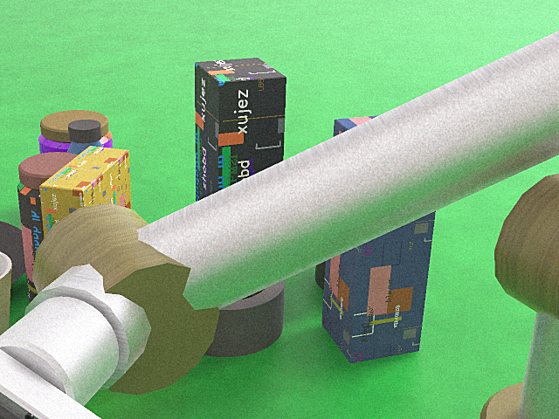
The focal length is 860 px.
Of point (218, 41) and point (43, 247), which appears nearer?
point (43, 247)

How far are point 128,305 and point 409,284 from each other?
28.2 centimetres

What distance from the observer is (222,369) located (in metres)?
0.735

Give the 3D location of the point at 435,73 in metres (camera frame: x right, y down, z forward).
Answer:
(0.294, -0.256, 1.620)

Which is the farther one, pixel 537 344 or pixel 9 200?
pixel 9 200

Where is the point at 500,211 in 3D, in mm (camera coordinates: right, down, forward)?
(270, 3, 1053)

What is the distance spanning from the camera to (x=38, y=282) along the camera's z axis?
608 millimetres

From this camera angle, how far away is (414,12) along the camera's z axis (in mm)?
2131

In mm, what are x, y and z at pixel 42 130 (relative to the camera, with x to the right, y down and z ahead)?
(-261, -87, 946)

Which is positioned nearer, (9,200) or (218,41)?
(9,200)

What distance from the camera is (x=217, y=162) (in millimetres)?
801

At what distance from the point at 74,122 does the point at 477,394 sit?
436 mm

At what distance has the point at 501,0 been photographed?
7.598ft

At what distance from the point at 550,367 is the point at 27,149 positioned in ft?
2.744

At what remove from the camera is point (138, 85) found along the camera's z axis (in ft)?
4.877

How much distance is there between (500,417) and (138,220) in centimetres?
30.1

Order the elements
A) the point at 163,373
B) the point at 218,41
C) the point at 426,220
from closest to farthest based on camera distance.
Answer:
the point at 163,373 < the point at 426,220 < the point at 218,41

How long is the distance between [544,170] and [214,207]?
740mm

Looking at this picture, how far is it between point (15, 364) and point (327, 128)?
0.895 metres

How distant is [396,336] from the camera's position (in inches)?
29.67

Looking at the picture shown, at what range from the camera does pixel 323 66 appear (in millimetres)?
1640

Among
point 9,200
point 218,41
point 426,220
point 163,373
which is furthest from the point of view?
point 218,41

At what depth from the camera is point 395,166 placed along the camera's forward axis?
543mm
